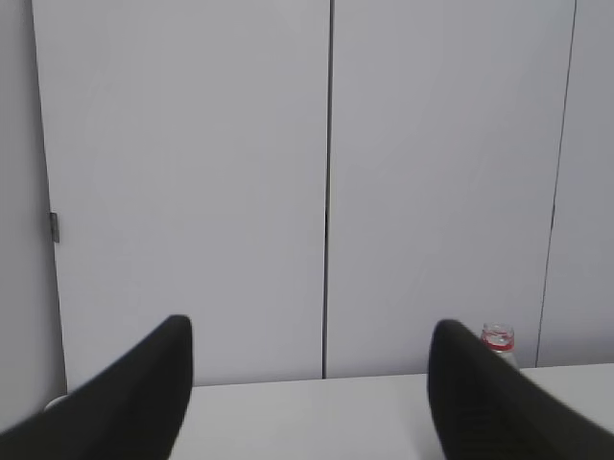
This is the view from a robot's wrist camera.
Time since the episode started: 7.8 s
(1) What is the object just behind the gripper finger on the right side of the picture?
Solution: A bottle with a red cap
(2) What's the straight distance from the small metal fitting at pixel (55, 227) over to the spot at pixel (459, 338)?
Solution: The distance is about 586 mm.
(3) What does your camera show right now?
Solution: Two dark, blurry gripper fingers reach over a white surface, with a red-capped bottle partly hidden behind the right one and plain light grey panels in the background.
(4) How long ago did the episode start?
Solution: The episode started 7.8 s ago.
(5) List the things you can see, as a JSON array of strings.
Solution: ["two dark gripper fingers", "bottle with a red cap", "white surface", "light grey panels", "small grey fitting on the panel edge"]
